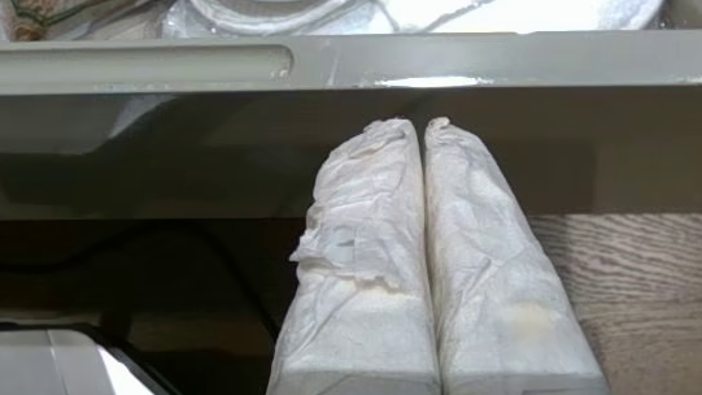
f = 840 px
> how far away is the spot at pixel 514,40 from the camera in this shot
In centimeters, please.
Its depth is about 25.9 centimeters.
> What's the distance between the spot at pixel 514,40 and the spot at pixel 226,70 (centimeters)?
Around 9.0 centimeters, point to point.
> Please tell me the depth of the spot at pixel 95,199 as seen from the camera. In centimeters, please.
Roughly 38.6 centimeters from the viewpoint.
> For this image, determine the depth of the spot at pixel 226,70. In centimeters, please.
It's about 26.0 centimeters away.
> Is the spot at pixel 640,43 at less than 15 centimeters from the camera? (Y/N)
N.
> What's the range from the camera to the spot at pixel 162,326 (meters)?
It's about 0.854 meters away.
